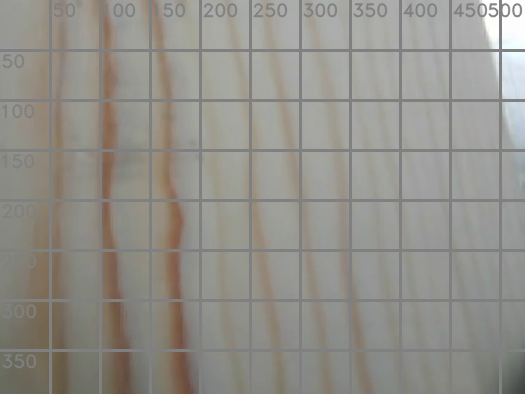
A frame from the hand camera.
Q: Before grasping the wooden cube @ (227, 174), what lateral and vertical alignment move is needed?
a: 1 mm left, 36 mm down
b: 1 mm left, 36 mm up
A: b: 1 mm left, 36 mm up
